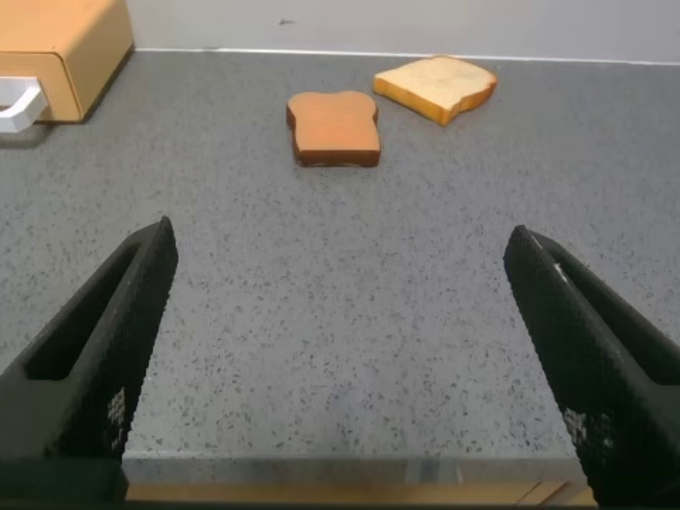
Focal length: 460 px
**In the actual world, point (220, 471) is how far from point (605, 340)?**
226mm

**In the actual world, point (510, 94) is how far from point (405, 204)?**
281mm

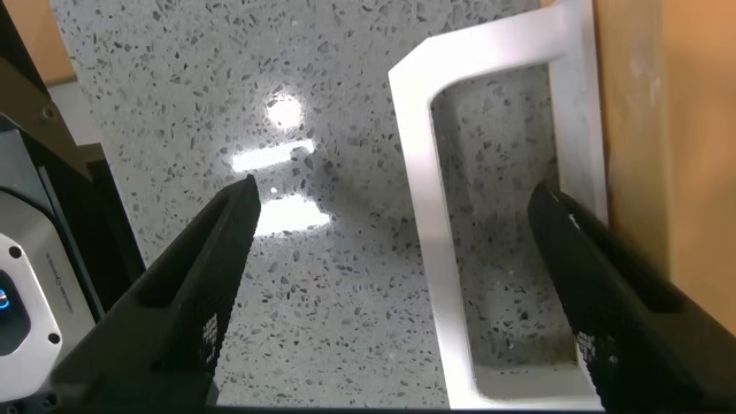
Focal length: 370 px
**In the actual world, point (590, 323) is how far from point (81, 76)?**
215mm

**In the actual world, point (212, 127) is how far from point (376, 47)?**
79mm

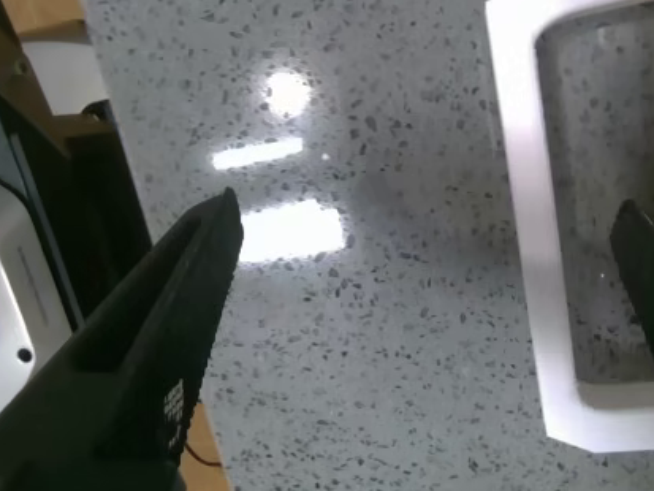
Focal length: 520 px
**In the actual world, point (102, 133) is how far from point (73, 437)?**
303mm

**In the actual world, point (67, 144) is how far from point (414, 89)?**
221mm

